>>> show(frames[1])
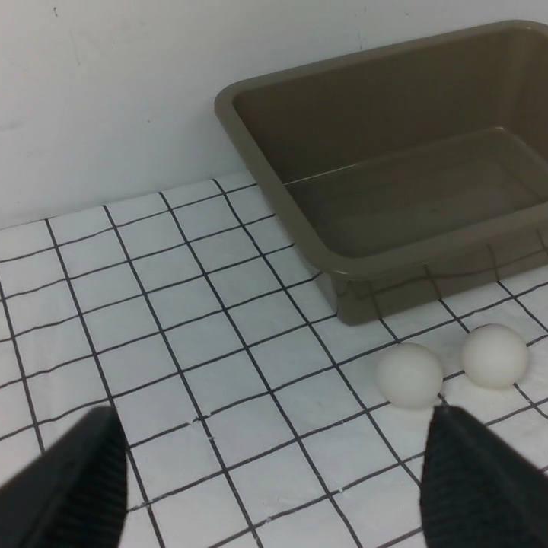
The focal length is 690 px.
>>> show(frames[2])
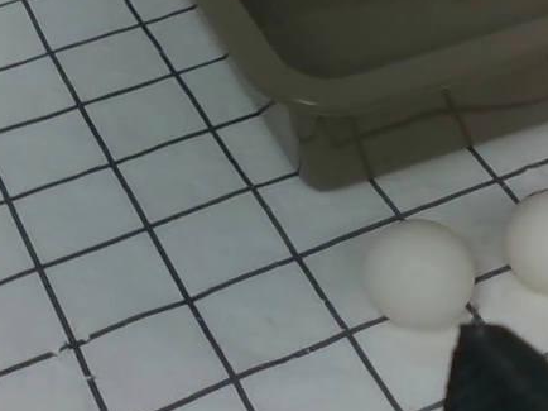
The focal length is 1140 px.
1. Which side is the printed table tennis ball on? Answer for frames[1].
right
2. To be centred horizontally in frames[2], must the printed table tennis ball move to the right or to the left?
left
